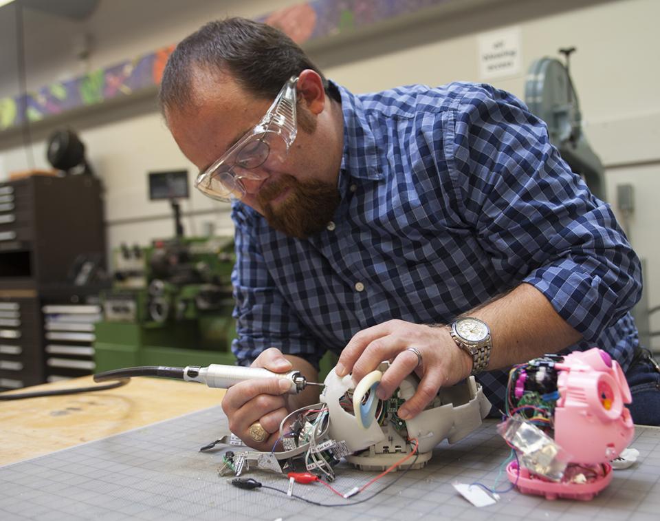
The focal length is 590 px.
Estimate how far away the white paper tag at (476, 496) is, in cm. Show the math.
Edge pixels: (456, 483), (493, 504)
Actual span ≈ 5.0 cm
Span in pixels = sqrt((493 - 456)^2 + (504 - 483)^2) = 43 px
Depth = focal length * actual span / span in pixels = 590 * 5.0 / 43 = 68.6 cm
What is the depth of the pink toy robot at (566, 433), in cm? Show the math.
Edge pixels: (574, 352), (574, 500)
Actual span ≈ 16.6 cm
Span in pixels = 500 - 352 = 148 px
Depth = focal length * actual span / span in pixels = 590 * 16.6 / 148 = 66.2 cm
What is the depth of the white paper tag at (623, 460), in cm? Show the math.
Edge pixels: (614, 470), (636, 449)
Actual span ≈ 3.9 cm
Span in pixels = sqrt((636 - 614)^2 + (470 - 449)^2) = 30 px
Depth = focal length * actual span / span in pixels = 590 * 3.9 / 30 = 76.7 cm
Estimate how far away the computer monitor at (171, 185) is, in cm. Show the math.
Edge pixels: (148, 185), (189, 185)
Actual span ≈ 22.8 cm
Span in pixels = 189 - 148 = 41 px
Depth = focal length * actual span / span in pixels = 590 * 22.8 / 41 = 328.1 cm
